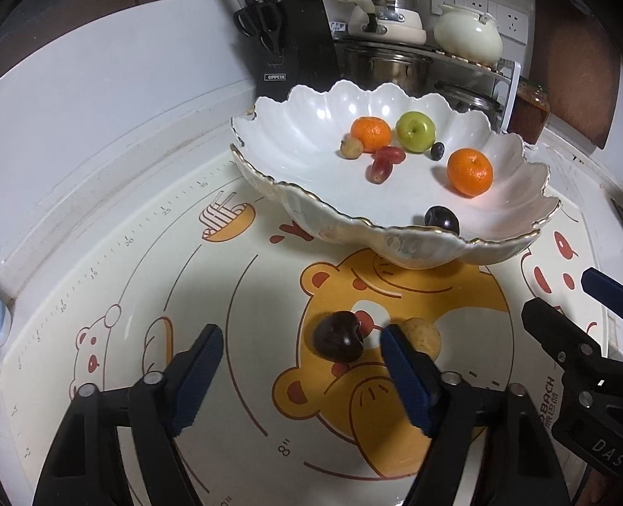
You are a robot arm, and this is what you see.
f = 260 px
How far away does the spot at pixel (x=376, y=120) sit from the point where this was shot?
Approximately 9 inches.
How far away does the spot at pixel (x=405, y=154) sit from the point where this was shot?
Approximately 9 inches.
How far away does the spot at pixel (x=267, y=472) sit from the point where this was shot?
Approximately 4 inches.
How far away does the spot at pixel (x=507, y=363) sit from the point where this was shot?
Approximately 5 inches.
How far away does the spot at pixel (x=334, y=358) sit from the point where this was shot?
Approximately 5 inches.
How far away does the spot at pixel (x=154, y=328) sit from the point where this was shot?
Approximately 6 inches.
